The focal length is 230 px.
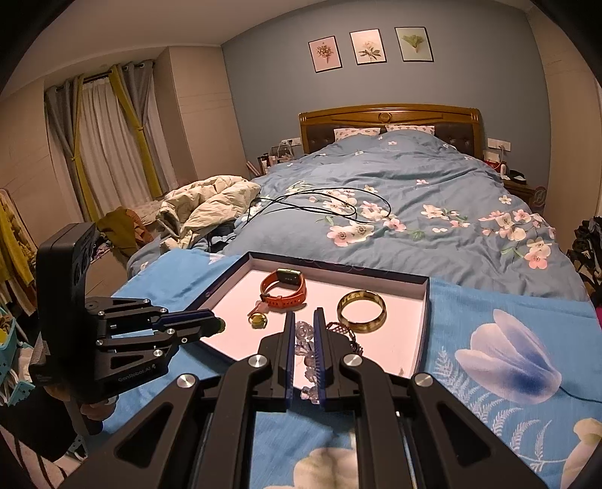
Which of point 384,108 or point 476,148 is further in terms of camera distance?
point 384,108

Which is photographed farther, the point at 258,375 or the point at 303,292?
the point at 303,292

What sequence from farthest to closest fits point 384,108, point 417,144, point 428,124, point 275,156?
point 275,156
point 384,108
point 428,124
point 417,144

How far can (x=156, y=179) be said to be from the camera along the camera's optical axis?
209.8 cm

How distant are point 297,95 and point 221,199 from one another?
1931 millimetres

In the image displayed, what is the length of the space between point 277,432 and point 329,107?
253.9 centimetres

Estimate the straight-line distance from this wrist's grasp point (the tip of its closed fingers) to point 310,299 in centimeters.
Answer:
19.3

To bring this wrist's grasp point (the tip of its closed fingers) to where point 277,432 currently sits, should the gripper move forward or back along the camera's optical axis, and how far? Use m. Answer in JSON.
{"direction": "forward", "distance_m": 0.044}

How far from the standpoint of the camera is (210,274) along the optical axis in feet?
1.361

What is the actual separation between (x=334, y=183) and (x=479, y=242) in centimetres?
61.3

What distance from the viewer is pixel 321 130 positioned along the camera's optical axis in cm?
208.7

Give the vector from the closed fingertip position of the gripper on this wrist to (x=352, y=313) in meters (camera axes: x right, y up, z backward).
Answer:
(0.063, -0.031, -0.156)

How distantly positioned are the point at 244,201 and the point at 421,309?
0.900 meters

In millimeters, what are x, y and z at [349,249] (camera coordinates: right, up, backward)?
(118, 28, -572)

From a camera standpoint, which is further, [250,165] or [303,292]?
[250,165]

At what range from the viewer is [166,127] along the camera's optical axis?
204.0 centimetres

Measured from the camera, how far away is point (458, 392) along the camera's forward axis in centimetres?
16.2

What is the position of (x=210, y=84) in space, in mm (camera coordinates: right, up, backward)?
(-1117, 2141, -2040)

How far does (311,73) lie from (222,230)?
2.102m

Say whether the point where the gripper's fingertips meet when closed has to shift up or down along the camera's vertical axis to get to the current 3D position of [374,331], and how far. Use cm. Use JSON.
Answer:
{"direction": "down", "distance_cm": 4.8}

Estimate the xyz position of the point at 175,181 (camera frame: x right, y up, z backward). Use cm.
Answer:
(-155.4, 97.1, -240.8)

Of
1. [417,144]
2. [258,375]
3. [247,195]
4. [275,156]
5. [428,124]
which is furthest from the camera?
[275,156]

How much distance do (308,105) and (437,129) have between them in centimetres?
134.3

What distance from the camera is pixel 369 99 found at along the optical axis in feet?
5.792

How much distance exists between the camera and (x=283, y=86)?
6.694ft

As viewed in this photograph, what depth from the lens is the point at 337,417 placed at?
178mm

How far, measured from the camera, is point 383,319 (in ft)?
0.863
